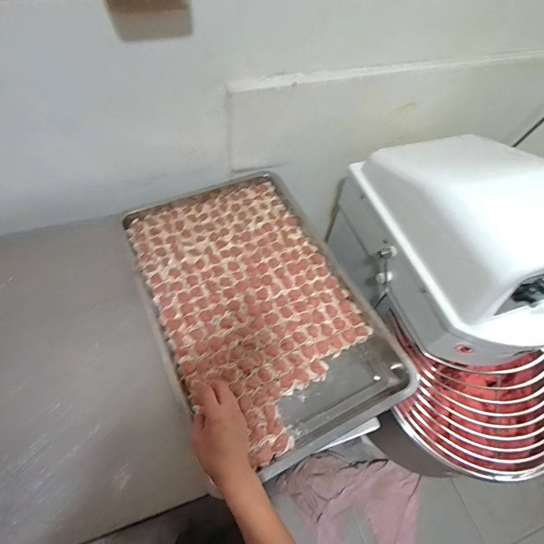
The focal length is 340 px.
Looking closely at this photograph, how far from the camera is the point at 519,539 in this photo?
3.770ft

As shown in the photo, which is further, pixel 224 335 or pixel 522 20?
pixel 522 20

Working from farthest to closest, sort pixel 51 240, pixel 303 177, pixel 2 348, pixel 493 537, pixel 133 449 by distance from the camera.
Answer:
pixel 493 537
pixel 303 177
pixel 51 240
pixel 2 348
pixel 133 449

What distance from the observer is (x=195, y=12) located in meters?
0.565

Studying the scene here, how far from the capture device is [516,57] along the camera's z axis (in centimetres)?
81.9

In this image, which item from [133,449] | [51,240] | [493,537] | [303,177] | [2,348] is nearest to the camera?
[133,449]

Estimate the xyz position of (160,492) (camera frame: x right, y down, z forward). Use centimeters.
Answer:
(-17.1, 33.9, 52.3)

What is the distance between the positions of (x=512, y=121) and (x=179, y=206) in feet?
3.256

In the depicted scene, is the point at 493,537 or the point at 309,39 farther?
the point at 493,537

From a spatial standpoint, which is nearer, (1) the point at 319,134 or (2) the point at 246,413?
(2) the point at 246,413

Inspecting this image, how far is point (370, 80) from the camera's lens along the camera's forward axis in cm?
72.9

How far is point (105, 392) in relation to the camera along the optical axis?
0.586 metres

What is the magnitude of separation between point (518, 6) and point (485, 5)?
0.286 feet

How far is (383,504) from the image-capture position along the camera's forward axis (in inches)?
46.74

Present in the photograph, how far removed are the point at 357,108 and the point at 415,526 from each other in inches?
52.90

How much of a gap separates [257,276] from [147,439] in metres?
0.345

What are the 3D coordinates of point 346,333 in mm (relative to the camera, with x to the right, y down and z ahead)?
(141, 117, 641)

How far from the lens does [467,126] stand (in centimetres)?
97.2

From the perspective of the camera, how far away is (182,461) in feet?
1.784

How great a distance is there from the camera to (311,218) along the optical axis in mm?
987

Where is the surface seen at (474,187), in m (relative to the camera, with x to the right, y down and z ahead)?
(0.356, -0.149, 0.597)

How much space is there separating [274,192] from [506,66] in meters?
0.660

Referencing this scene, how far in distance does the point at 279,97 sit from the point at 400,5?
275 mm
